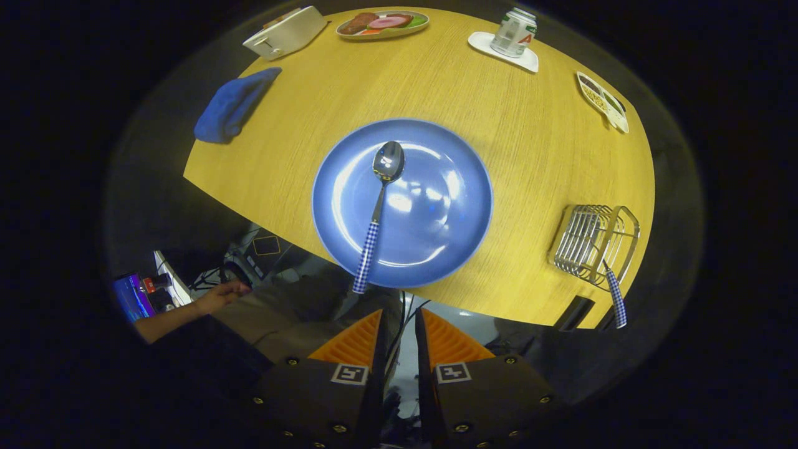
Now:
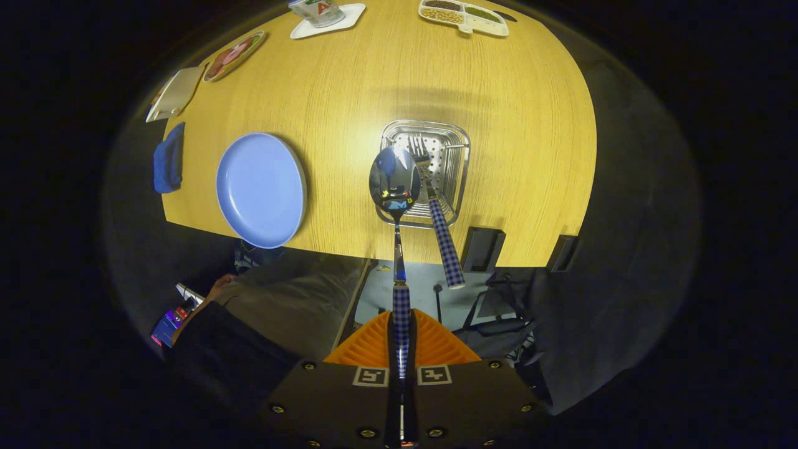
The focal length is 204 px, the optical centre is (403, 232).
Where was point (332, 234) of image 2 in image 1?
[474, 285]
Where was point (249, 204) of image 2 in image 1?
[365, 212]
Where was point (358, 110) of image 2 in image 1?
[546, 167]
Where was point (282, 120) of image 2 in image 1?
[464, 132]
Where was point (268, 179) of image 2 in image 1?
[422, 192]
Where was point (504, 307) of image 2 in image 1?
hidden
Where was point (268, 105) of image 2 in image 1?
[445, 104]
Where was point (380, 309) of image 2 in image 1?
hidden
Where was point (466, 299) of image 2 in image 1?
hidden
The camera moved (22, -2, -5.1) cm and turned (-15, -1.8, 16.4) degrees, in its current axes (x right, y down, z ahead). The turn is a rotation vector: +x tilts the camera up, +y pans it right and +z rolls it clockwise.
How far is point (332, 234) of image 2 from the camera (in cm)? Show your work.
Same point in image 1: (474, 285)
Lens distortion: too large to triangulate
Depth by eye: about 30.4 cm
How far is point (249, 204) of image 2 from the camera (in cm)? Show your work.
Same point in image 1: (365, 212)
Lens distortion: too large to triangulate
Depth by eye: about 28.3 cm
